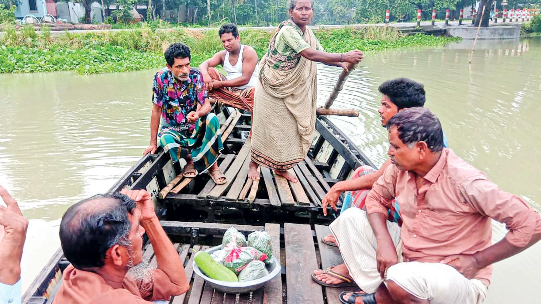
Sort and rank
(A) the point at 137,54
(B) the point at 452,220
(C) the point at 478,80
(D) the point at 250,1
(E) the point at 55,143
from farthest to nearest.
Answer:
(D) the point at 250,1 → (A) the point at 137,54 → (C) the point at 478,80 → (E) the point at 55,143 → (B) the point at 452,220

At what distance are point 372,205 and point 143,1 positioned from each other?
25.6 metres

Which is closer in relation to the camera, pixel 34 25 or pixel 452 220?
pixel 452 220

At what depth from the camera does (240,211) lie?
3.19 metres

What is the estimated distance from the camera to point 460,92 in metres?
9.24

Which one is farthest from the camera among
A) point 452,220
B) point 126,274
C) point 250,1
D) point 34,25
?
point 250,1

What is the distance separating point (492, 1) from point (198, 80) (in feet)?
72.8

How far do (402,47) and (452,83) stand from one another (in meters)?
8.84

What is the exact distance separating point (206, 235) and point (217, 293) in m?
0.66

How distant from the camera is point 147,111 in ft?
25.2

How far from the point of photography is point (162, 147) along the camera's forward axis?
11.3 feet

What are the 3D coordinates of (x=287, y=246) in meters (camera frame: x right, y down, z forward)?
(0.10, 0.56, 2.41)

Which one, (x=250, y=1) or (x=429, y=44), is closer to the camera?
(x=429, y=44)

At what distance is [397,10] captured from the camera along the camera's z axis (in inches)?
964

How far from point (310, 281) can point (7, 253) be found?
1.39 meters

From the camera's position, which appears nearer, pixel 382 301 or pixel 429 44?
pixel 382 301

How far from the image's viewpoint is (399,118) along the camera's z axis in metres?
1.67

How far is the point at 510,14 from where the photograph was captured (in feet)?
94.3

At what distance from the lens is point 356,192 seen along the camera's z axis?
2.47 m

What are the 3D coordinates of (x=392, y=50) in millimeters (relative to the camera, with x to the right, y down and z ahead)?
(5337, -4438, 17778)

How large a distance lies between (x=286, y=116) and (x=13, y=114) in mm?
6284

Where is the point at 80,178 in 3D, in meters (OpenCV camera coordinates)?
(-2.28, 0.31, 4.77)

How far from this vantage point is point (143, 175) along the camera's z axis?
2897 millimetres
